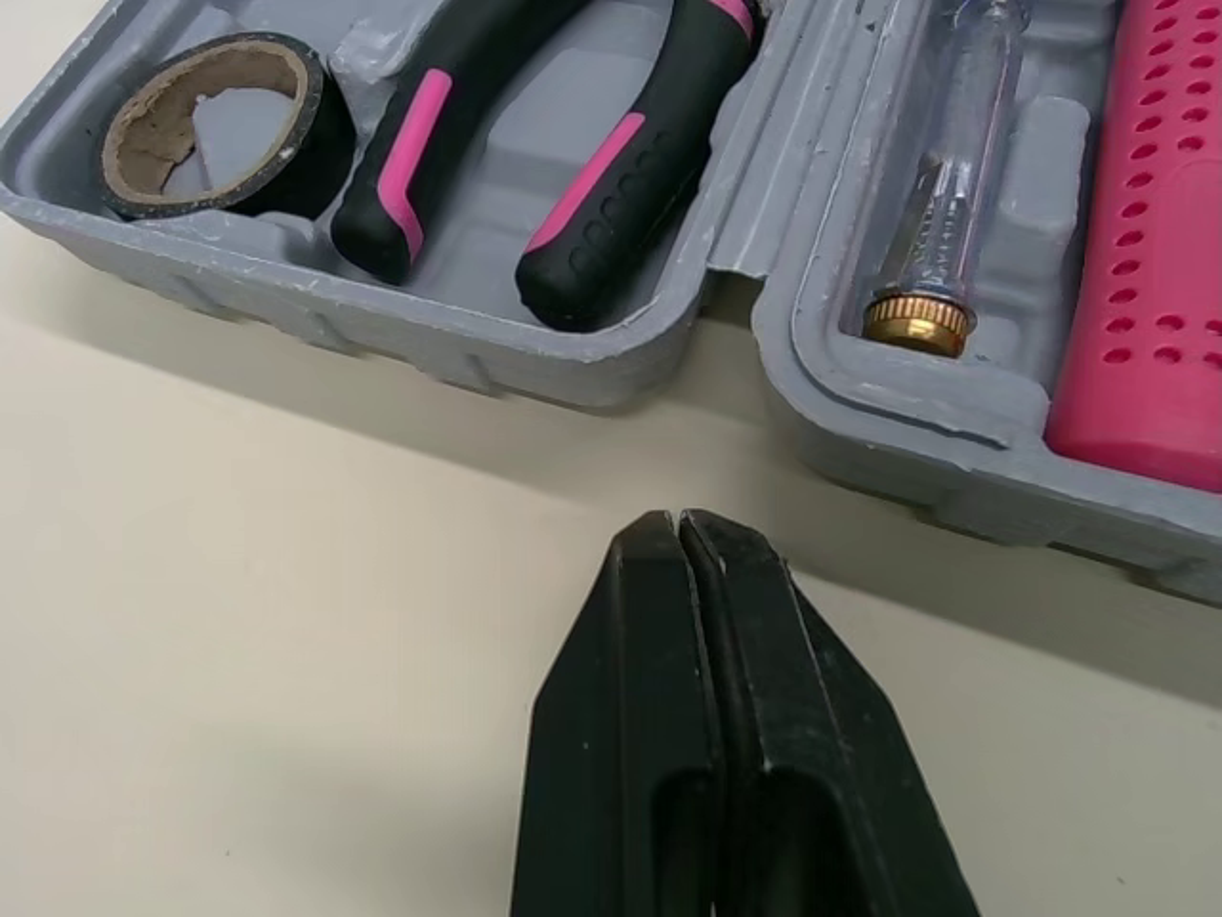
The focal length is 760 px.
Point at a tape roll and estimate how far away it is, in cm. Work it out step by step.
Position in the image: (302, 170)
Edge pixels: (111, 126), (352, 126)
Span in pixels = 352 - 111 = 241 px
Real span ~ 4.1 cm
Distance from the camera = focal length * real span / span in pixels = 760 * 4.1 / 241 = 12.9 cm
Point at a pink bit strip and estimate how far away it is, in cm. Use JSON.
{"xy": [405, 157], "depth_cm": 11.1}
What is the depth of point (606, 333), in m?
0.093
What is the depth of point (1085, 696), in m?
0.087
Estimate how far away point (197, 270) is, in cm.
10.8
